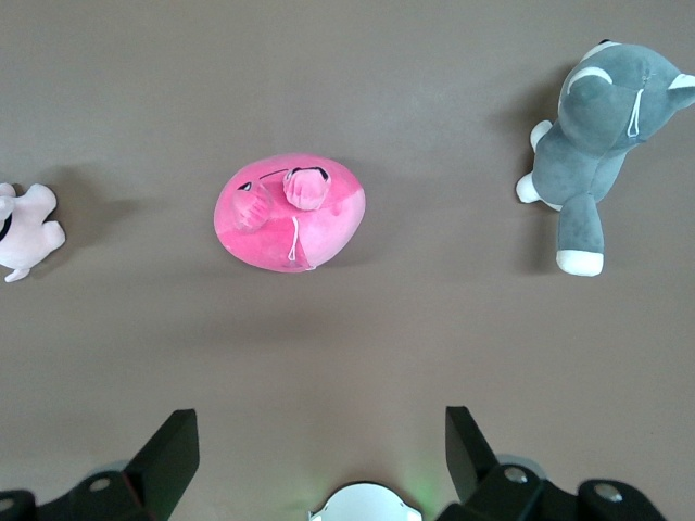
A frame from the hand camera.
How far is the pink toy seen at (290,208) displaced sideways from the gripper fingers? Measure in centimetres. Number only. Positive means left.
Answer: 5.1
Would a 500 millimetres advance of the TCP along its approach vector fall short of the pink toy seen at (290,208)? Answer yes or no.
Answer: no
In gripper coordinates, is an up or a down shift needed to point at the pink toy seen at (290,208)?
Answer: up
